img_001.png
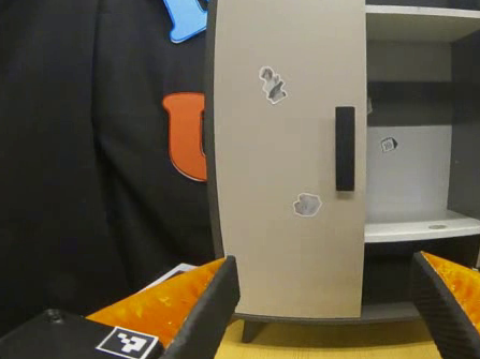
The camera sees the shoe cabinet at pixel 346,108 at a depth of 485 mm.
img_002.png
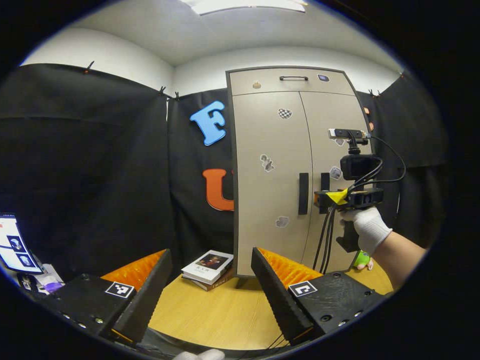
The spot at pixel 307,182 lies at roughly 476 mm from the camera.
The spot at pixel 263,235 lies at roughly 540 mm from the camera.
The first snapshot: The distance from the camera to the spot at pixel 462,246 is 593 mm.
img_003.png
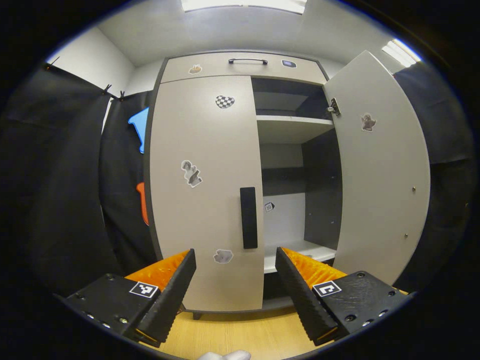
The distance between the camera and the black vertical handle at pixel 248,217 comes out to 318 mm.
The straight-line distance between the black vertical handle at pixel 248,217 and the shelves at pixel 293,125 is 298 mm.
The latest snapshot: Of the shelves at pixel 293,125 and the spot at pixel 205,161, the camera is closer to the spot at pixel 205,161.
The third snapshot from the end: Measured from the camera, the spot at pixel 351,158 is 501 mm away.
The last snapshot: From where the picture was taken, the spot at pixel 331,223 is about 436 mm away.
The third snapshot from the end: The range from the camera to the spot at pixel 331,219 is 565 mm.
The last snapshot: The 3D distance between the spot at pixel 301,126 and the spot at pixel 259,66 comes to 243 mm.
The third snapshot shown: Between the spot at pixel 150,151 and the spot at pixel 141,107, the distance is 764 mm.
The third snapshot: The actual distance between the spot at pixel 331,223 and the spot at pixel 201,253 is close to 400 mm.
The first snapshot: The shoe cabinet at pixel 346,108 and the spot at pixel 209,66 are 232 mm apart.
